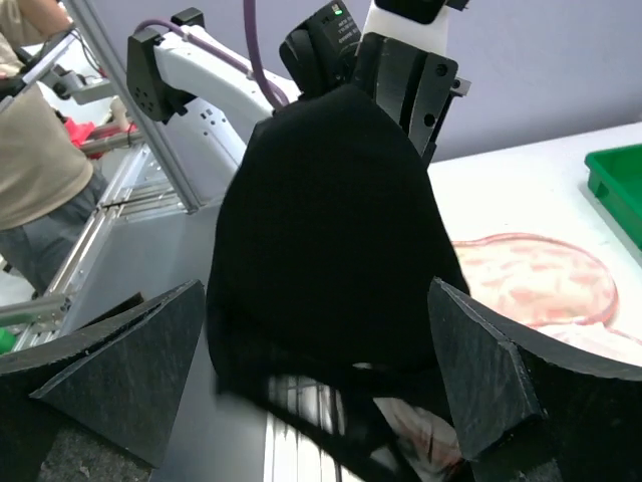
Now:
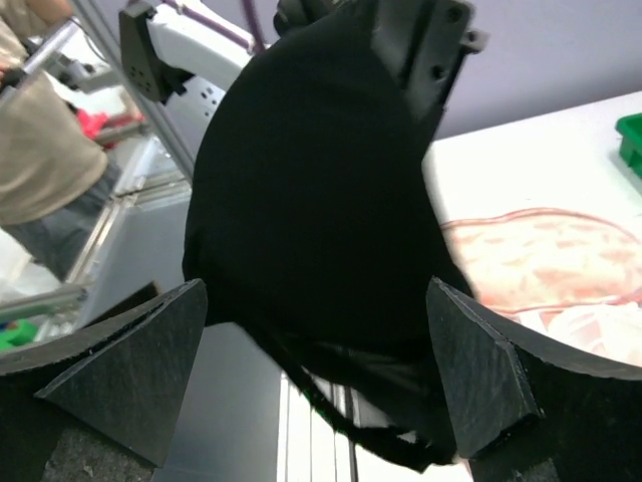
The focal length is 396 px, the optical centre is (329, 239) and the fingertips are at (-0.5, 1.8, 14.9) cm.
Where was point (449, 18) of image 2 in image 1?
[438, 73]
